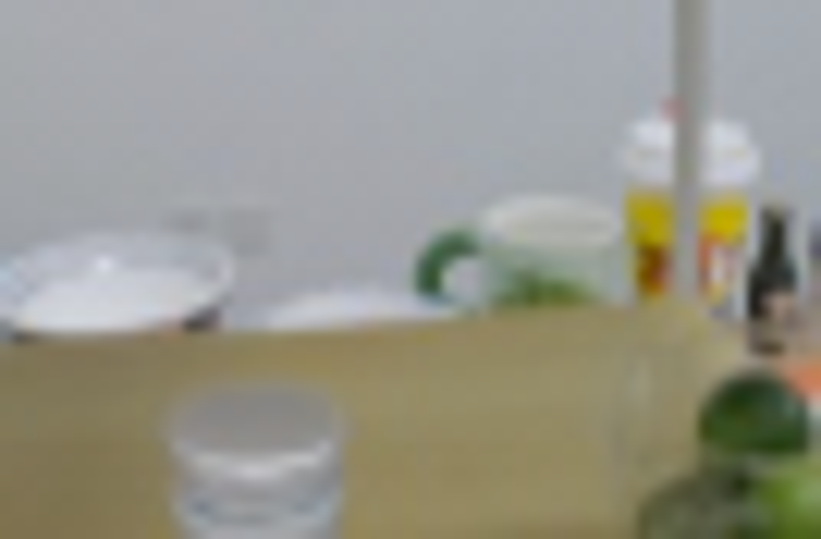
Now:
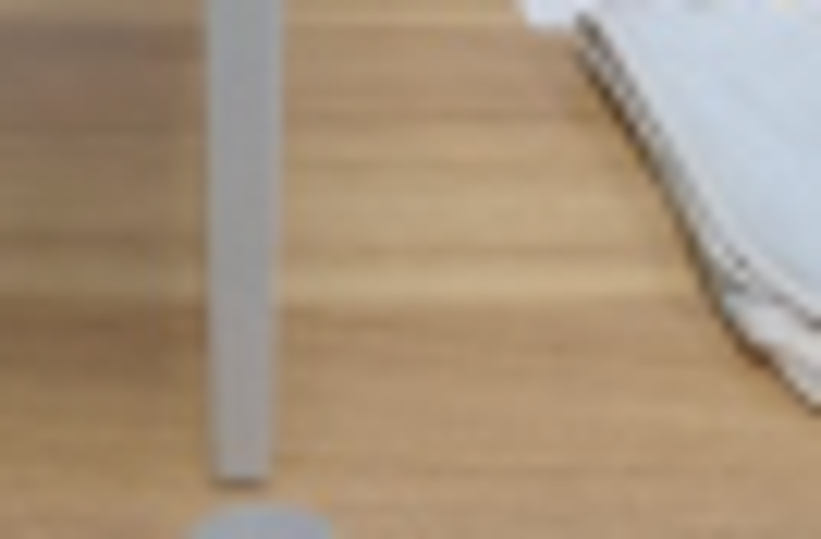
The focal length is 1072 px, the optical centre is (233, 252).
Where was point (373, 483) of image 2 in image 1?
out of view
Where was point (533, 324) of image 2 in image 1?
out of view
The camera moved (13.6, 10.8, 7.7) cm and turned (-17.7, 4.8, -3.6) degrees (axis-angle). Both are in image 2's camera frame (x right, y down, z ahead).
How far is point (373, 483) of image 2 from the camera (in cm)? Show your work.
In image 1: out of view, so can't triangulate
Depth ≈ 23.4 cm
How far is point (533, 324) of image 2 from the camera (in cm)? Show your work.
In image 1: out of view, so can't triangulate
Depth ≈ 27.6 cm
